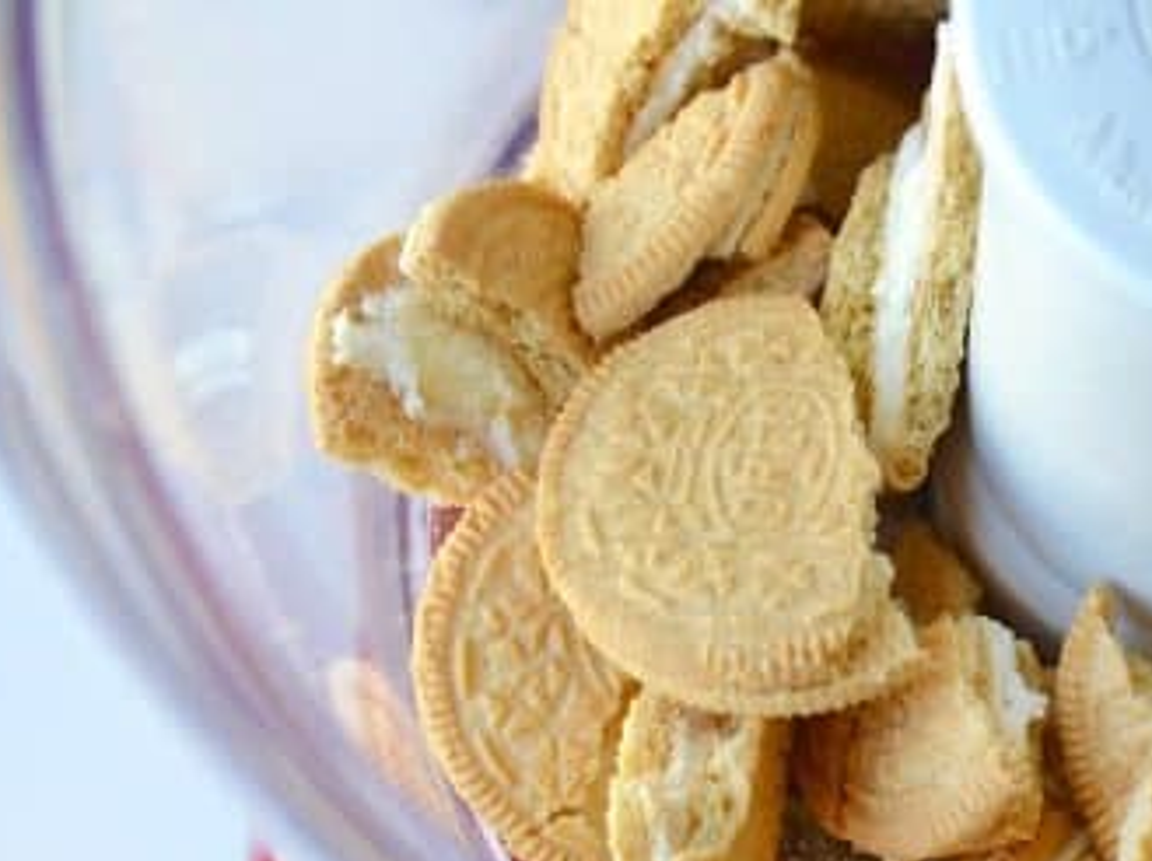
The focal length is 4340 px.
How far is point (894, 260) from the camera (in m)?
0.428
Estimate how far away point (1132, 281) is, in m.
0.380
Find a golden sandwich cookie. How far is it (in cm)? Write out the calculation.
Location: (726, 516)
Edge pixels: (656, 330), (796, 712)
Apparent size = sqrt((796 - 656)^2 + (712 - 330)^2) = 407 px
True size ≈ 3.8 cm
Distance = focal length * true size / apparent size = 4340 * 3.8 / 407 = 40.5 cm
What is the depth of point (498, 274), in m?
0.421
